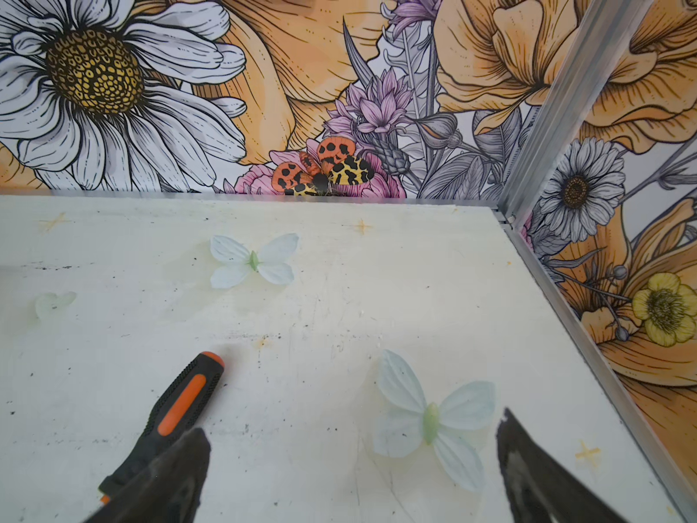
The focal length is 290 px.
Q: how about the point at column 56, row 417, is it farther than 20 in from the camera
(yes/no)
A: no
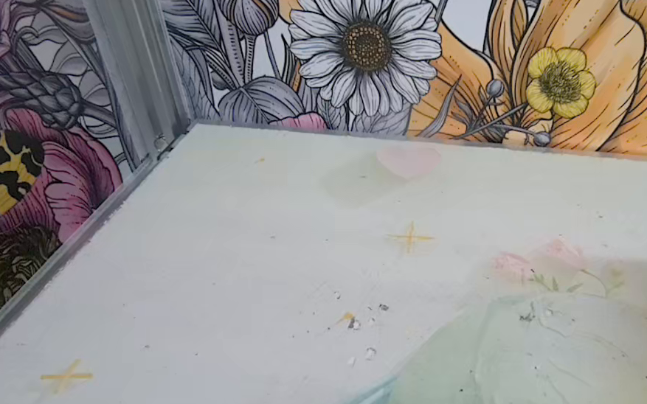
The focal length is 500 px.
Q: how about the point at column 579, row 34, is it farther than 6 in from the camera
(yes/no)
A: yes
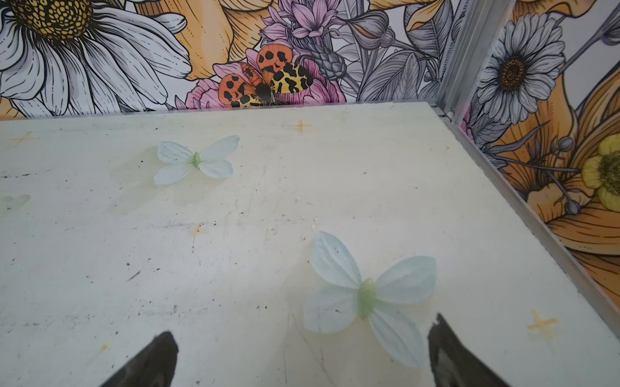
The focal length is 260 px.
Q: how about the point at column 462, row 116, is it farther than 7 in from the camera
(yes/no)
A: yes
